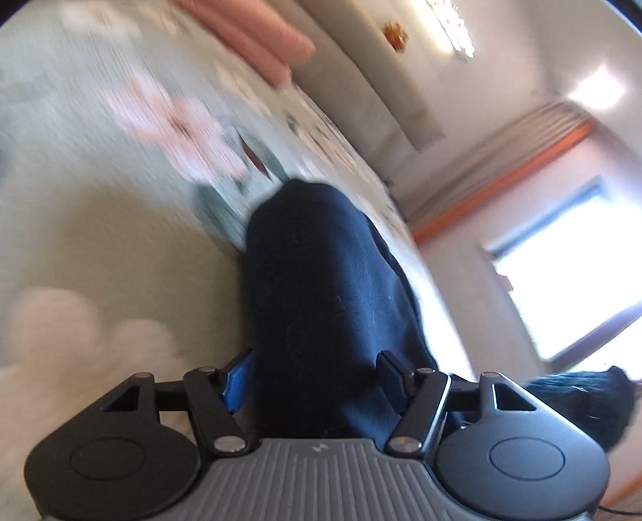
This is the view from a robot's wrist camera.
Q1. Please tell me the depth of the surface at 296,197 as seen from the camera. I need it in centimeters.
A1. around 21.8 cm

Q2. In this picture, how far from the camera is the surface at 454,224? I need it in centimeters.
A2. around 211.4 cm

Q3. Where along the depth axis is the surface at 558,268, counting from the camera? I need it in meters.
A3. around 1.588 m

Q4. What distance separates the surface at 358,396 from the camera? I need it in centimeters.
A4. around 14.4 cm

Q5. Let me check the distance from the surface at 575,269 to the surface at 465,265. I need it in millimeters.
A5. around 853 mm

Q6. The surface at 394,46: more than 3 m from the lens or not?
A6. no

